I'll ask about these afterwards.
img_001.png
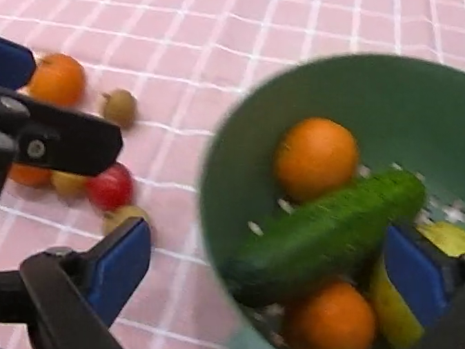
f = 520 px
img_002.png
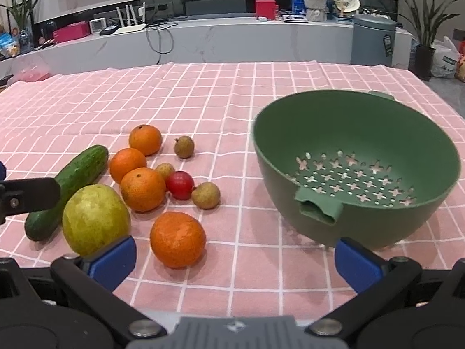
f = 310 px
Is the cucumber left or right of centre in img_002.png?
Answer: left
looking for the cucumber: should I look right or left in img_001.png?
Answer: right
